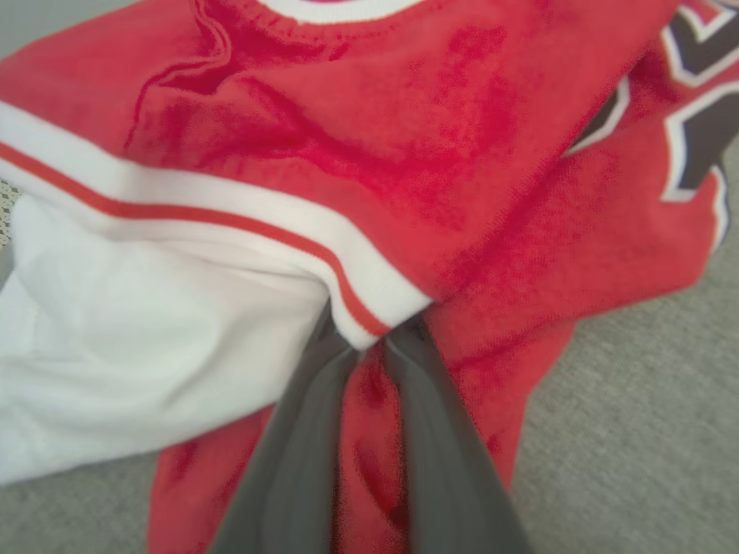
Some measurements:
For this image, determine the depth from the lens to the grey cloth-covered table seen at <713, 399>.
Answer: 0.092 metres.
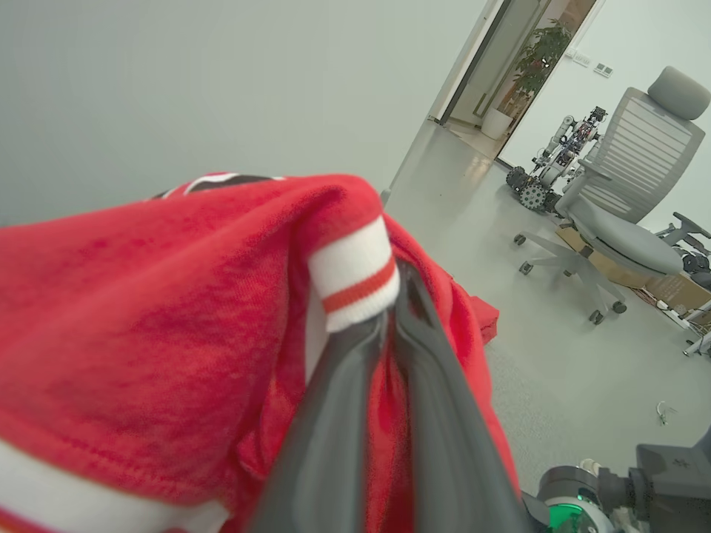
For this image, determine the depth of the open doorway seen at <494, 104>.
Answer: 3.950 metres.
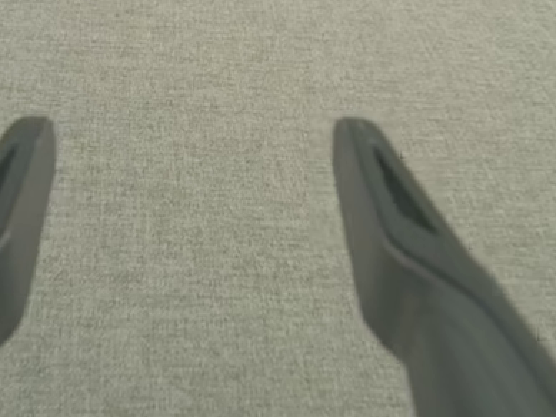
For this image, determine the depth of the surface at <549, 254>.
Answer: 0.222 metres.
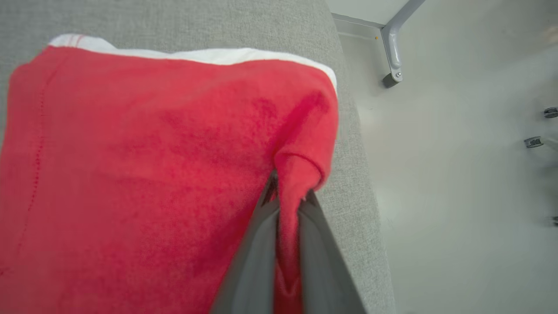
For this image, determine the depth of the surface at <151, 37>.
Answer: 0.149 metres.
